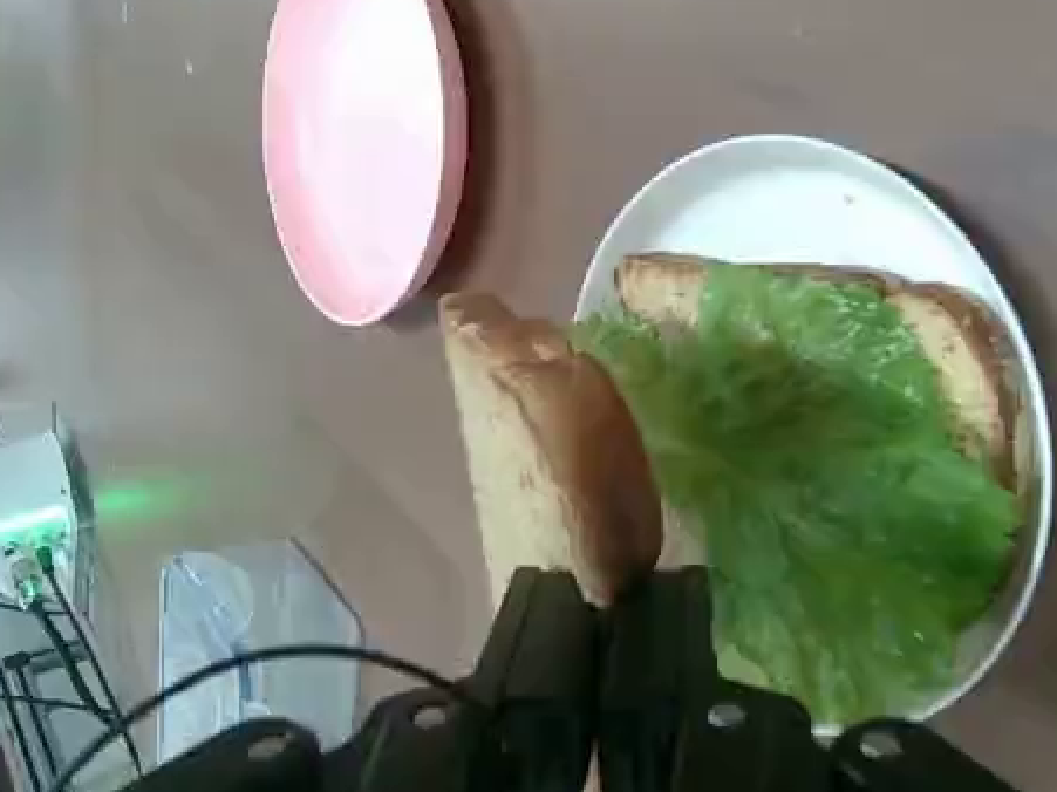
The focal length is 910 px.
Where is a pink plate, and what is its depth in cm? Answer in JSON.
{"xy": [366, 108], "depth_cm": 47.7}
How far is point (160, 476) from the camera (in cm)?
83.2
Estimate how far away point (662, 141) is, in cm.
33.2
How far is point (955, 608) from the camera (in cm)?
23.2
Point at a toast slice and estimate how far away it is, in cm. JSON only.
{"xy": [955, 326], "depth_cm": 23.3}
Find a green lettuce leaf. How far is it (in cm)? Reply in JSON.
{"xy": [793, 415], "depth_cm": 24.9}
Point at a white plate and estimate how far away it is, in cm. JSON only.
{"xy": [767, 198], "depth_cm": 29.0}
